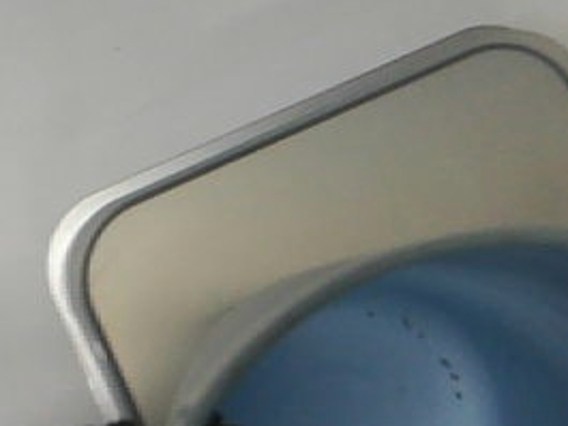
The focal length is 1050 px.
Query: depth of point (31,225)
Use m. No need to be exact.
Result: Roughly 0.28 m from the viewpoint.
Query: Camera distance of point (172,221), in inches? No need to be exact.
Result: Looks like 10 in.
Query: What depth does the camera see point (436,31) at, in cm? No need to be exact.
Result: Depth: 31 cm.
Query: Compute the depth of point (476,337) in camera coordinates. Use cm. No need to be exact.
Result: That's 19 cm.
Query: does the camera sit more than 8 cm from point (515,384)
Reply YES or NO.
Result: YES
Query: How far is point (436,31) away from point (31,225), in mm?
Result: Straight line: 128 mm.
